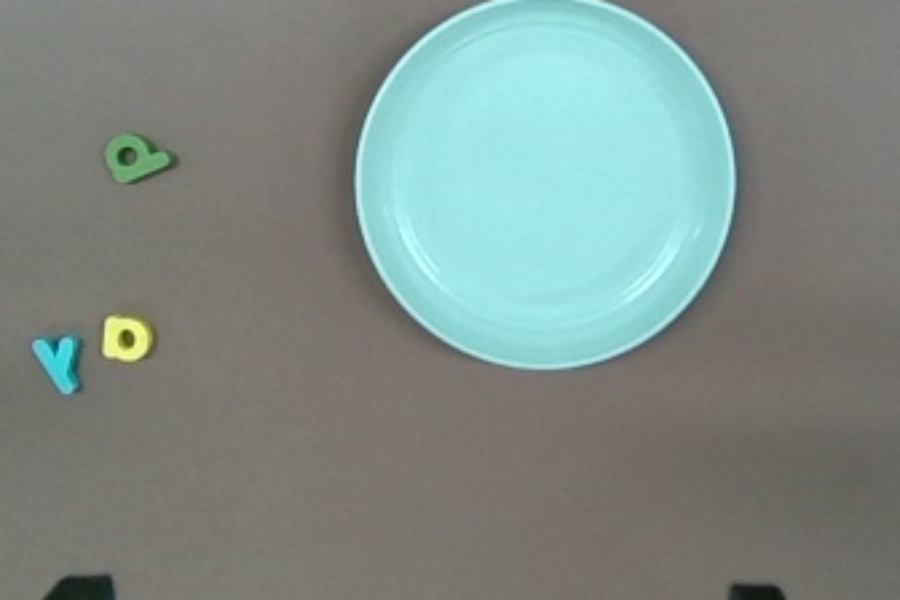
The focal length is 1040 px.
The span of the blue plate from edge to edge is 196 mm.
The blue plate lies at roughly 557 mm from the camera.
